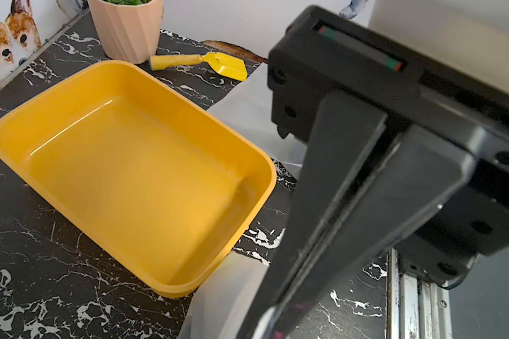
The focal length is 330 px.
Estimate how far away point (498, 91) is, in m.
0.098
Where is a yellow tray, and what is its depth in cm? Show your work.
Position in the image: (145, 171)
Edges: (47, 90), (234, 242)
Span in pixels = √((234 - 47)² + (242 - 90)²) = 241 px
Real span ≈ 34.4 cm
Depth = focal length · real span / span in pixels = 330 · 34.4 / 241 = 47.1 cm
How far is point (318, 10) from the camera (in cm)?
11.6
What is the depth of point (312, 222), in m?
0.095
